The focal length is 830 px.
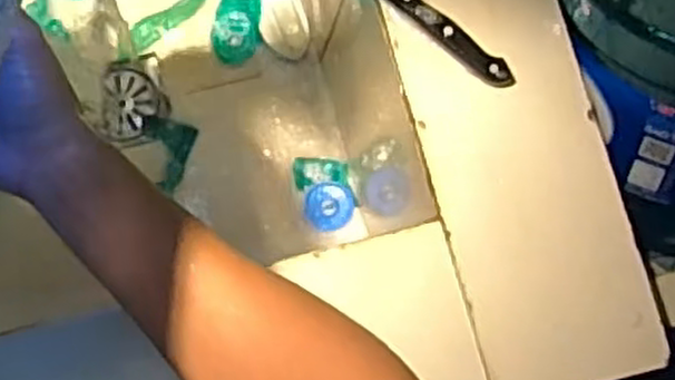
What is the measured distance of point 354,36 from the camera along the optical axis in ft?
3.19

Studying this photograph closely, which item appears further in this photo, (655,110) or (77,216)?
(655,110)

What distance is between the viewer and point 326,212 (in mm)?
993

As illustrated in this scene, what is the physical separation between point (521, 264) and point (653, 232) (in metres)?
0.23

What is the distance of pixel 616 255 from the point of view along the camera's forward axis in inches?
25.35

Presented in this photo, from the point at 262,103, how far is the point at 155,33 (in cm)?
16.1

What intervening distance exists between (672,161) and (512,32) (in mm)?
158

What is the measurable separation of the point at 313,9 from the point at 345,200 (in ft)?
0.77

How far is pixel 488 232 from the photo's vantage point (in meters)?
0.63

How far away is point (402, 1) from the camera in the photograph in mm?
640

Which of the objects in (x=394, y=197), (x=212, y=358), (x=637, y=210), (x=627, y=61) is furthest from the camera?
(x=394, y=197)

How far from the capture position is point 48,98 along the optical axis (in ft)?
1.36

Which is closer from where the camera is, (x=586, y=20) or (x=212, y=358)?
(x=212, y=358)

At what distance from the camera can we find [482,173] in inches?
25.33

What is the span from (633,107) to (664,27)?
0.266 feet

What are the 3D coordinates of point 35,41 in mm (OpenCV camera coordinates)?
(-156, -76, 411)

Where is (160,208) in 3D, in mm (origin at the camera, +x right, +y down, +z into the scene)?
(-91, 10, 421)

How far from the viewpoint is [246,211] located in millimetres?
997

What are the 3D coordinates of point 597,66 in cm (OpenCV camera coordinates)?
(19.8, -9.5, 65.9)

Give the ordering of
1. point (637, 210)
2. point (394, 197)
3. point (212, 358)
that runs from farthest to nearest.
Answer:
1. point (394, 197)
2. point (637, 210)
3. point (212, 358)

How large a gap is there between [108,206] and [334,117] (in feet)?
1.96

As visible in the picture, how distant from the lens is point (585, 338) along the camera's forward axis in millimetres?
638

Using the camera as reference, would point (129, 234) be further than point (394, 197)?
No
